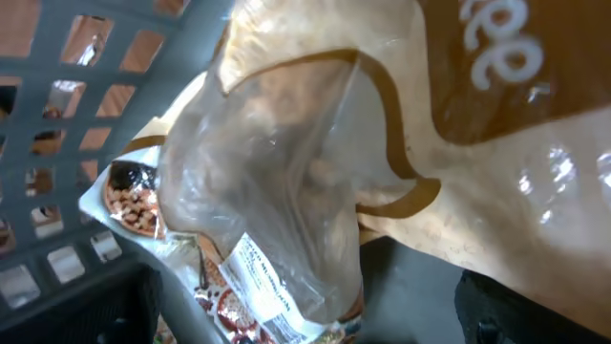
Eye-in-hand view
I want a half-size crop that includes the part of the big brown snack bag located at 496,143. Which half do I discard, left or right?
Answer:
left
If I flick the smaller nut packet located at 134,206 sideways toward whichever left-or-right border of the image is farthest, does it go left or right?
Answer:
right
